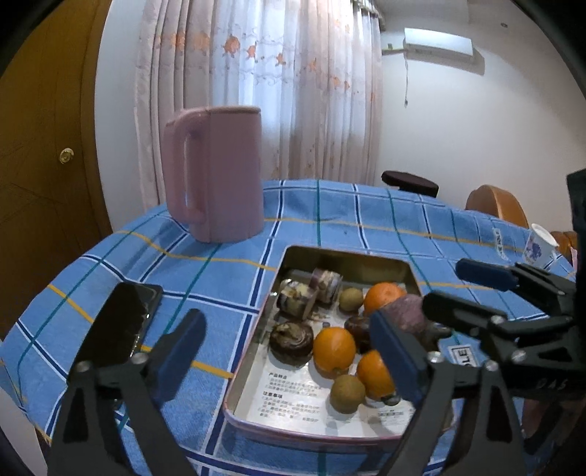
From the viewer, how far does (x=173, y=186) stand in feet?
0.827

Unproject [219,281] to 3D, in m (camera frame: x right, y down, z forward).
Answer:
(-0.081, 0.038, 0.263)

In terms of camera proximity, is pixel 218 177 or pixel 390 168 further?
pixel 390 168

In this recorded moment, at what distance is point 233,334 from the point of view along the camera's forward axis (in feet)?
0.657

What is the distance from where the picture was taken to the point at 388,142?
2.181 m

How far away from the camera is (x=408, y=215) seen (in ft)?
1.347

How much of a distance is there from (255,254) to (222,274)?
0.063 metres

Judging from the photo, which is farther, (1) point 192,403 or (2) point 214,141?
(2) point 214,141

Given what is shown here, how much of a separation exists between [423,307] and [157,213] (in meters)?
0.428

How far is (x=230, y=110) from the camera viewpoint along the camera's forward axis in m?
0.257

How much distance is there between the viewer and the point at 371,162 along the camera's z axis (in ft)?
7.308

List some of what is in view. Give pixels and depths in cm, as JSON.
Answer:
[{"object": "pink jug", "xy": [216, 172], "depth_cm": 29.7}, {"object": "orange", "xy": [334, 351], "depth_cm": 15.6}, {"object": "black phone", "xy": [120, 322], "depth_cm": 18.3}, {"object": "tin tray", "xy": [347, 256], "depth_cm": 25.2}, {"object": "dark brown fruit", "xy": [292, 341], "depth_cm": 17.2}, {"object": "bench", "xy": [238, 271], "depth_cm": 28.4}]

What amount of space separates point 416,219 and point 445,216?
0.079 m

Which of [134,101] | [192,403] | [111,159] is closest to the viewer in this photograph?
[192,403]

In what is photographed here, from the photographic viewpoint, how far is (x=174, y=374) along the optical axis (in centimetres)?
6.9

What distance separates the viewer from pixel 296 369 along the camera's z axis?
17.0cm

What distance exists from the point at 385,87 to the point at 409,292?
271.2 cm

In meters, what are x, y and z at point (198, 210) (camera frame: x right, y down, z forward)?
(-0.133, -0.061, 0.316)
